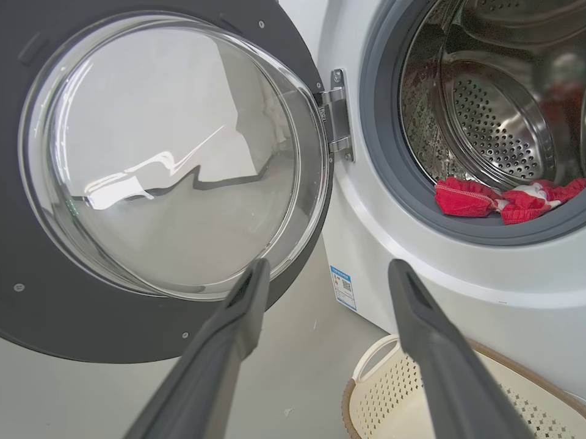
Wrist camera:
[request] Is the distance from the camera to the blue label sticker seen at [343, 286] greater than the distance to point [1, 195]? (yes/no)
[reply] Yes
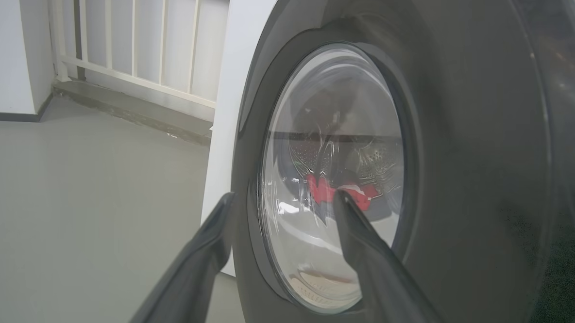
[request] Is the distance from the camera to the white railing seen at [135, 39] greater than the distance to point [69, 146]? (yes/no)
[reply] Yes
